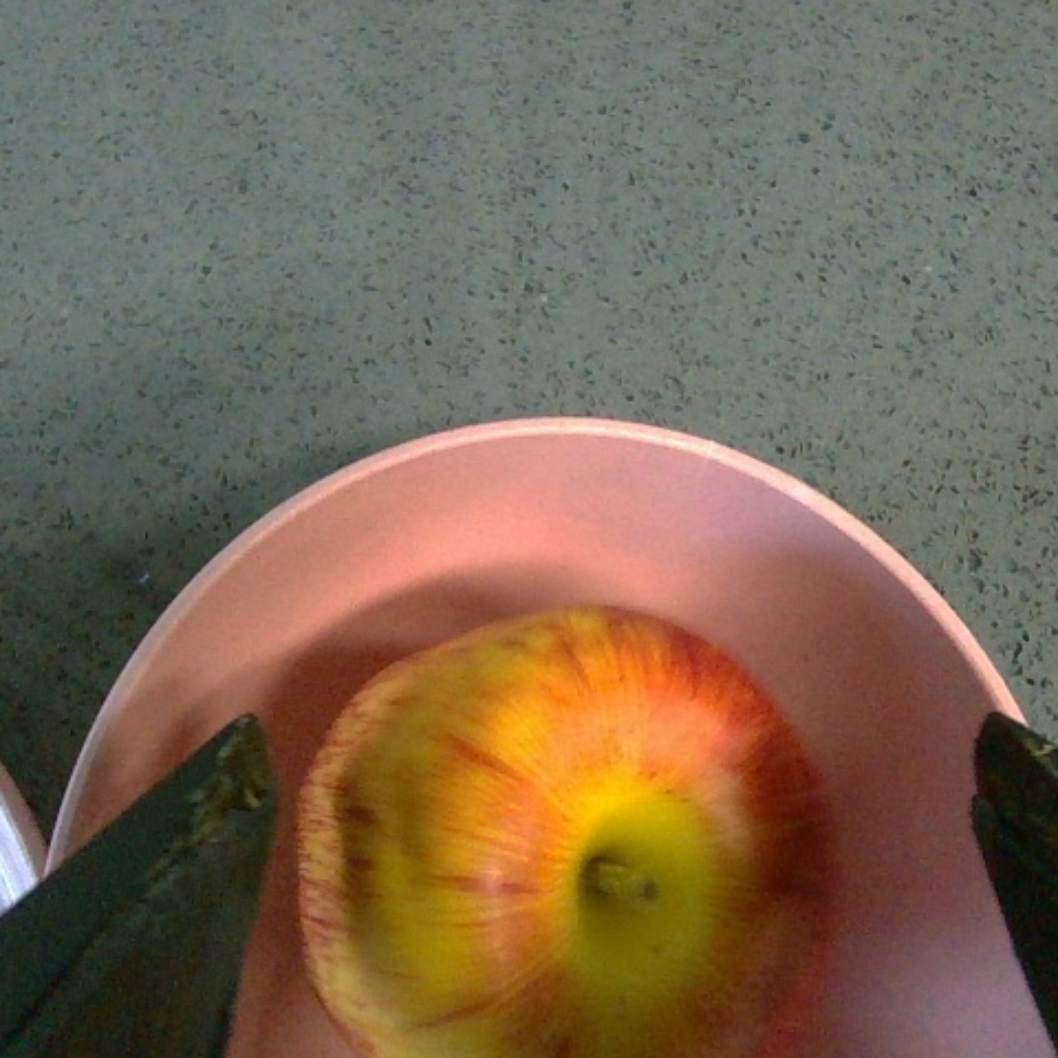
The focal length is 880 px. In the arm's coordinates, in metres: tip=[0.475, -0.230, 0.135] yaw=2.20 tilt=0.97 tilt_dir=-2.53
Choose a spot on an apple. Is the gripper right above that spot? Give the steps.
Apple: pixel (563, 827)
Going straight down, the gripper lands at: (598, 736)
Offset right in the picture: about -0.003 m
Offset up in the picture: about -0.010 m
Picture right, in the arm's axes = (cos(yaw), sin(yaw)) = (cos(2.20), sin(2.20)) = (-0.589, 0.808)
Picture up, in the arm's axes = (-sin(yaw), cos(yaw)) = (-0.808, -0.589)
Move = offset right * picture right + offset up * picture up = -0.003 * (-0.589, 0.808) + (-0.010) * (-0.808, -0.589) = (0.010, 0.003) m
New position = tip + move = (0.475, -0.230) + (0.010, 0.003) = (0.485, -0.227) m
Distance to move = sqrt(0.010^2 + 0.003^2) = 0.010 m
Lined up (within 0.02 m)? 0.010 < 0.02, so yes
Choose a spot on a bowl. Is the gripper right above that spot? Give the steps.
Bowl: pixel (455, 530)
Going straight down, the gripper lands at: (598, 736)
Offset right in the picture: about -0.020 m
Offset up in the picture: about 0.038 m
Picture right, in the arm's axes = (cos(yaw), sin(yaw)) = (cos(2.20), sin(2.20)) = (-0.589, 0.808)
Picture up, in the arm's axes = (-sin(yaw), cos(yaw)) = (-0.808, -0.589)
Move = offset right * picture right + offset up * picture up = -0.020 * (-0.589, 0.808) + 0.038 * (-0.808, -0.589) = (-0.019, -0.039) m
New position = tip + move = (0.475, -0.230) + (-0.019, -0.039) = (0.456, -0.269) m
Distance to move = sqrt((-0.019)^2 + (-0.039)^2) = 0.043 m
Lined up (within 0.02 m)? 0.043 >= 0.02, so no
